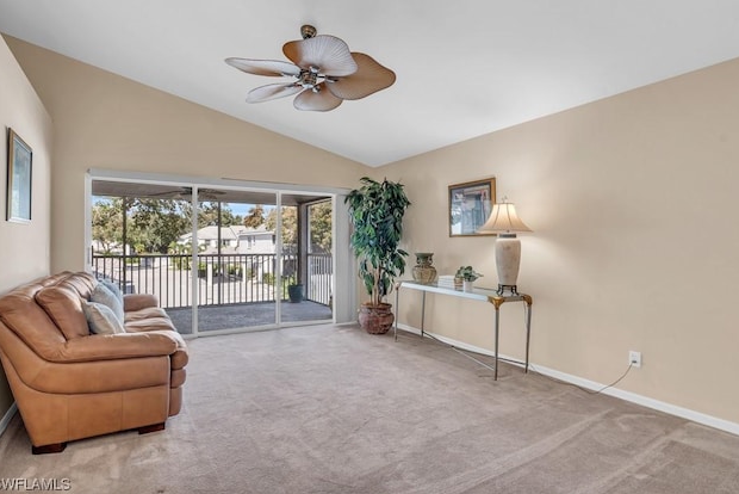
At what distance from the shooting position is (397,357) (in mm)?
4173

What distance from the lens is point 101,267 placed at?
457cm

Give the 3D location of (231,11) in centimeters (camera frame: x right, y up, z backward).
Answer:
(-100, 171, -296)

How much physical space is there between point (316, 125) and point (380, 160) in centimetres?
116

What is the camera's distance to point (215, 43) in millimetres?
3450

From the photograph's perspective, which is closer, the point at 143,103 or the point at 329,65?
the point at 329,65

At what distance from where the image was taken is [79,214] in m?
4.29

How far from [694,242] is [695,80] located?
1079 millimetres

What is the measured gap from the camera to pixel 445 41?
9.42ft

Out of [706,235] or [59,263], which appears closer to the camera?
[706,235]

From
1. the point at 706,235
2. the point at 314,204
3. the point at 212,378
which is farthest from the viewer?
the point at 314,204

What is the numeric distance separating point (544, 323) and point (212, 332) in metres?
3.80

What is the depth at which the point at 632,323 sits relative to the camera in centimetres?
307

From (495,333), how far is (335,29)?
288cm

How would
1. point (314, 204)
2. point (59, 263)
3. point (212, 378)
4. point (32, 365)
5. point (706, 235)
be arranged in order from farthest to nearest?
point (314, 204)
point (59, 263)
point (212, 378)
point (706, 235)
point (32, 365)

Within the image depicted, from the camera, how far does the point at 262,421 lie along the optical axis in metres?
2.68

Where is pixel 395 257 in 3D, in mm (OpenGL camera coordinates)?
(327, -128, -5228)

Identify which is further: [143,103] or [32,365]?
[143,103]

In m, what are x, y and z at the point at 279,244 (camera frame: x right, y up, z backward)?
(-1.22, 0.04, -5.54)

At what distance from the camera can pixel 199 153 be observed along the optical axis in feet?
16.2

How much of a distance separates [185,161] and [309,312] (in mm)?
2625

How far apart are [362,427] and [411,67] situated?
2.71 meters

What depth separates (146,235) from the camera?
483 centimetres
